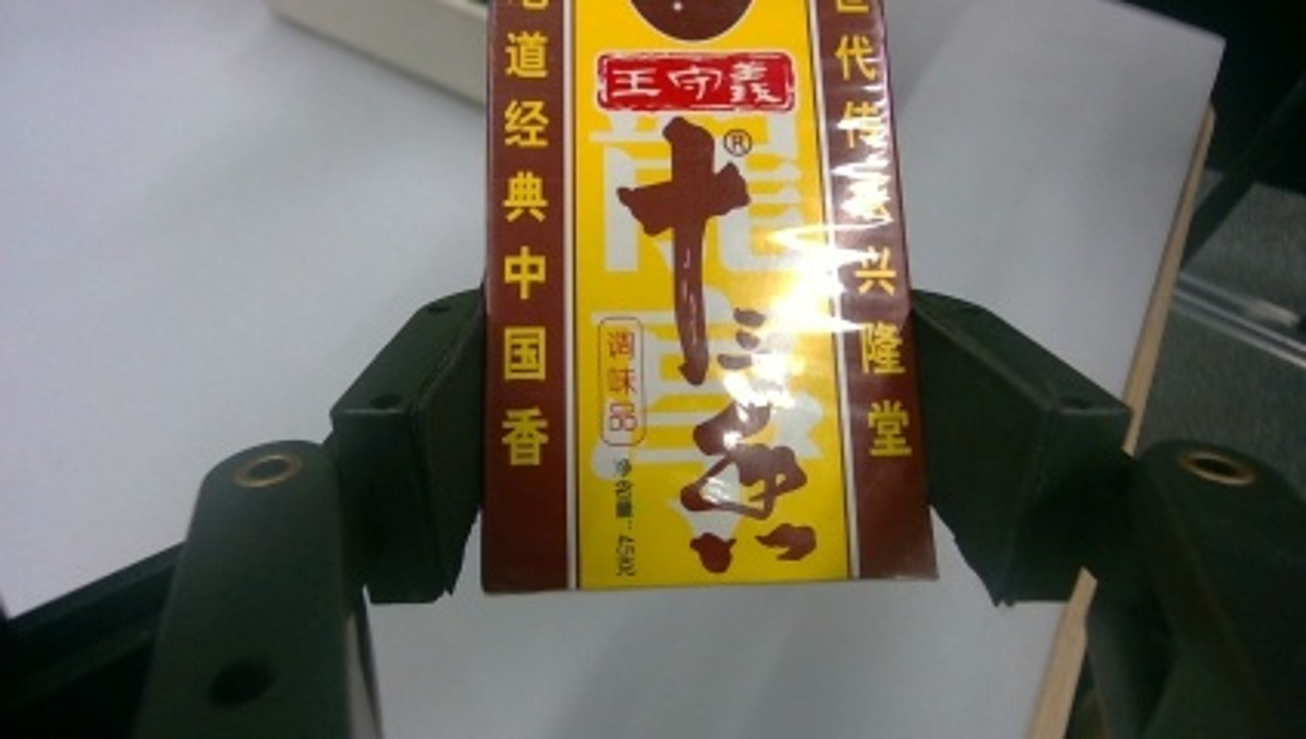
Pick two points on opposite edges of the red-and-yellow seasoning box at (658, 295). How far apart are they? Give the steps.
Physical span ≈ 5.3 cm
Edge pixels: (488, 295), (907, 295)
Apparent span = 907 - 488 = 419 px
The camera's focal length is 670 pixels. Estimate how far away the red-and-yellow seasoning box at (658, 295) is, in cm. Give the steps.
Distance = focal length × physical span / apparent span = 670 × 5.3 / 419 = 8.5 cm
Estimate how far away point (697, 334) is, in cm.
8.3
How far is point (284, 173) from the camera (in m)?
0.25
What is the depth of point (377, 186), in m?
0.24
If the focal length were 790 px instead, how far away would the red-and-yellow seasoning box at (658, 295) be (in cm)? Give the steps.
Distance = focal length × physical span / apparent span = 790 × 5.3 / 419 = 10.0 cm
